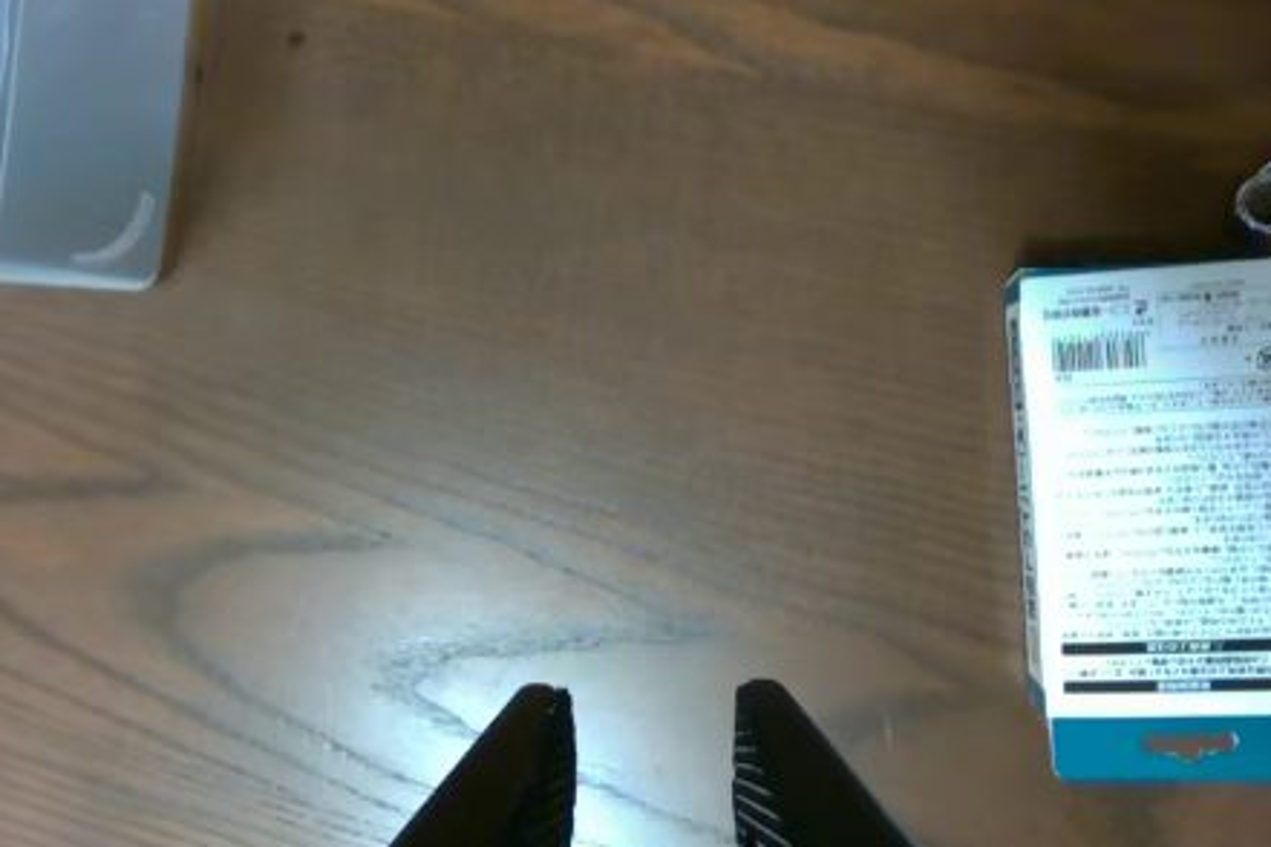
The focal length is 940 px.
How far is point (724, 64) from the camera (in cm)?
30.7
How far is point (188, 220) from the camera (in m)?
0.33
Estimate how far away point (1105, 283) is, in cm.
27.0
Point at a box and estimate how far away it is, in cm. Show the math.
Position in the image: (1174, 638)
Opposite edges: (1152, 269), (1183, 778)
Span in the image = sqrt((1183 - 1152)^2 + (778 - 269)^2) = 510 px
Actual span ≈ 14.6 cm
Depth = focal length * actual span / span in the image = 940 * 14.6 / 510 = 26.9 cm
